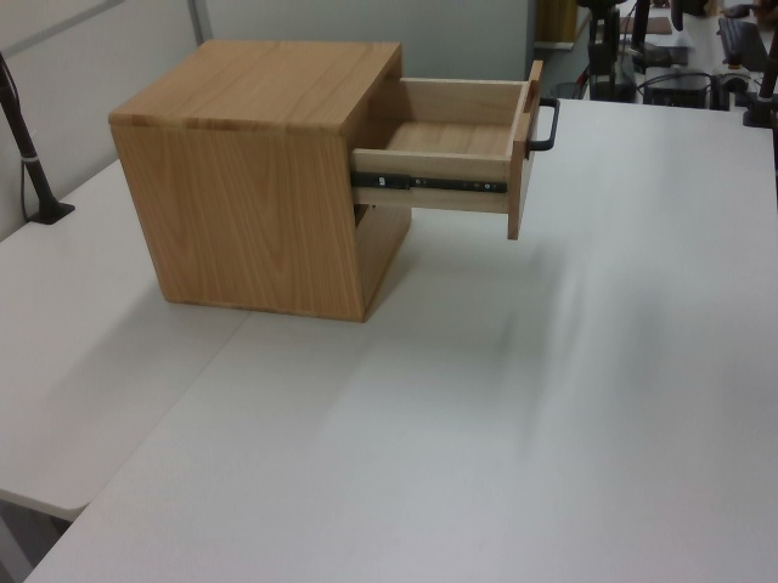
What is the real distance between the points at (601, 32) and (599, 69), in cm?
5.2
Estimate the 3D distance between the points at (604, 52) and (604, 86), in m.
0.069
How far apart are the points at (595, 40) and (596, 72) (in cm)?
5.3
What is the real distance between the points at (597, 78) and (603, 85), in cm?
1.3
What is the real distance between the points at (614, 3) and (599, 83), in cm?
11.0
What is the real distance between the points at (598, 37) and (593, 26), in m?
0.019
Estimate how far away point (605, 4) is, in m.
0.937
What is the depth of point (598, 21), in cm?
95.2
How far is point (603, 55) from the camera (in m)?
0.955
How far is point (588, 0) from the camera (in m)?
0.943
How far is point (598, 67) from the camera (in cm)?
98.4
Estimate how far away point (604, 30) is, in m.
0.952
